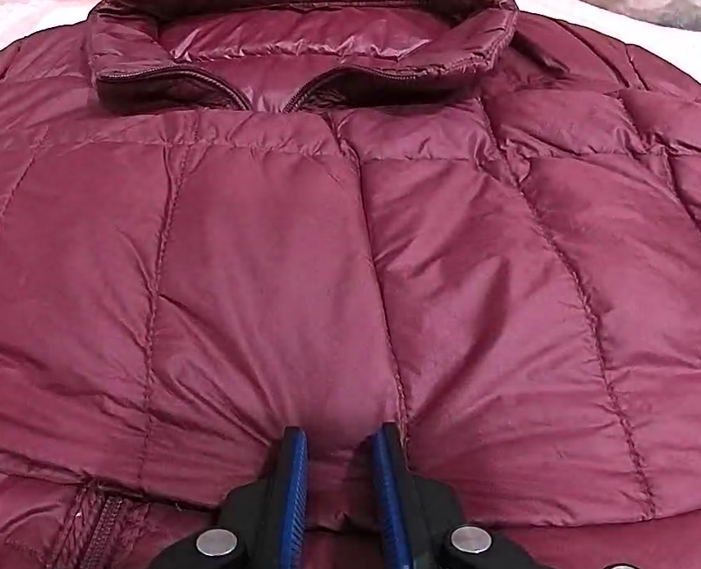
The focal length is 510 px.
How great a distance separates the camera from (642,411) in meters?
0.111

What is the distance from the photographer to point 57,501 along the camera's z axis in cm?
9.3

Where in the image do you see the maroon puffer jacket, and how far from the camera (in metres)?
(332,279), 0.137 metres

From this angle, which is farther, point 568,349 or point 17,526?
point 568,349

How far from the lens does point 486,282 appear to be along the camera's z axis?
0.458 ft

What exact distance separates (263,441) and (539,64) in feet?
0.679

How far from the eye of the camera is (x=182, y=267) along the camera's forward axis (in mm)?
137

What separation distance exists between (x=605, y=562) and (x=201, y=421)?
0.096m

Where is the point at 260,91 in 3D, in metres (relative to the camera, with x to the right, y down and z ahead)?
(-0.040, -0.089, 0.219)

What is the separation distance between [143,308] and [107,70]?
0.492 ft

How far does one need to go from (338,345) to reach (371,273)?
0.024 meters

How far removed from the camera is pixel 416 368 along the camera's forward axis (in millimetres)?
121

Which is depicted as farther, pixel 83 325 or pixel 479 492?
pixel 83 325

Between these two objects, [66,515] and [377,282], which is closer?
[66,515]

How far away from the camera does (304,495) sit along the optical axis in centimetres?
9.7

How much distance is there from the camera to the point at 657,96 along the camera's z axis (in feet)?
0.645

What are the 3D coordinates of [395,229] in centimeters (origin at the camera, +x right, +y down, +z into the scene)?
(1.3, -1.7, 15.2)

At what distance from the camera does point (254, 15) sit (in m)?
0.265
